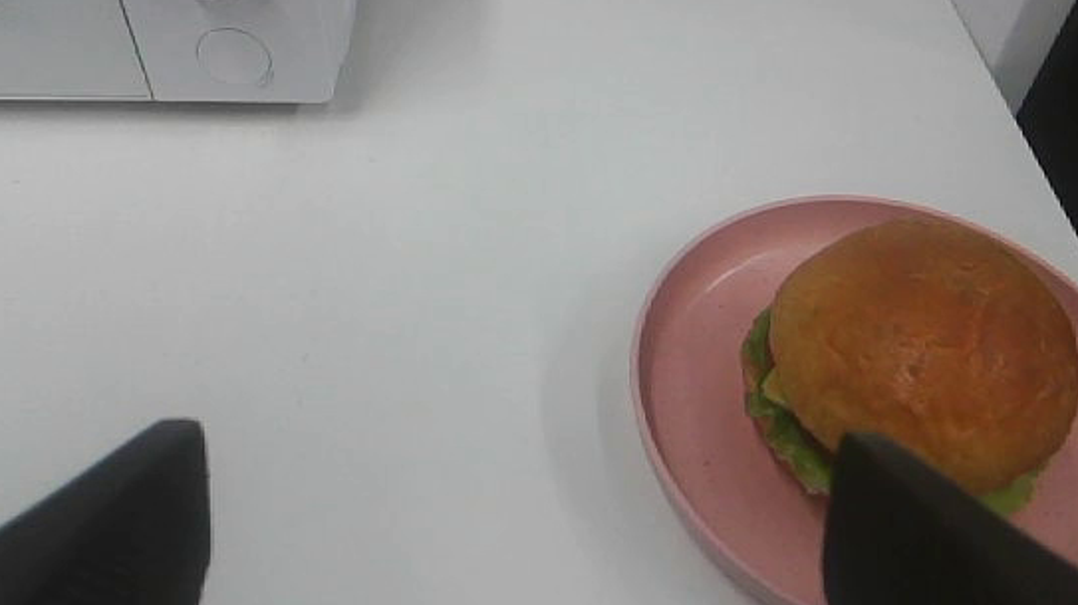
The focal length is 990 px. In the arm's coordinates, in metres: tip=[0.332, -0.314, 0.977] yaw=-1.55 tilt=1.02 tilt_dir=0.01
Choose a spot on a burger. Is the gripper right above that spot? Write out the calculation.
Burger: at (926, 344)
Going straight down, the gripper lands: below the picture
Error right in the picture ≈ 0.132 m
Error up in the picture ≈ 0.114 m
Picture right, in the arm's axes = (cos(yaw), sin(yaw)) = (cos(-1.55), sin(-1.55)) = (0.021, -1.000)
Picture up, in the arm's axes = (-sin(yaw), cos(yaw)) = (1.000, 0.021)
Move = error right × picture right + error up × picture up = 0.132 × (0.021, -1.000) + 0.114 × (1.000, 0.021) = (0.117, -0.130) m
Target = tip + move = (0.332, -0.314) + (0.117, -0.130) = (0.449, -0.444) m
Length of the move = √(0.117² + (-0.130)²) = 0.175 m
Lined up (within 0.02 m)? 0.175 ≥ 0.02, so no
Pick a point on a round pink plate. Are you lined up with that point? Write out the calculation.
Round pink plate: at (685, 373)
Going straight down, the gripper lands: below the picture
Error right in the picture ≈ 0.078 m
Error up in the picture ≈ 0.158 m
Picture right, in the arm's axes = (cos(yaw), sin(yaw)) = (cos(-1.55), sin(-1.55)) = (0.021, -1.000)
Picture up, in the arm's axes = (-sin(yaw), cos(yaw)) = (1.000, 0.021)
Move = error right × picture right + error up × picture up = 0.078 × (0.021, -1.000) + 0.158 × (1.000, 0.021) = (0.160, -0.075) m
Target = tip + move = (0.332, -0.314) + (0.160, -0.075) = (0.492, -0.389) m
Length of the move = √(0.160² + (-0.075)²) = 0.177 m
Lined up (within 0.02 m)? 0.177 ≥ 0.02, so no
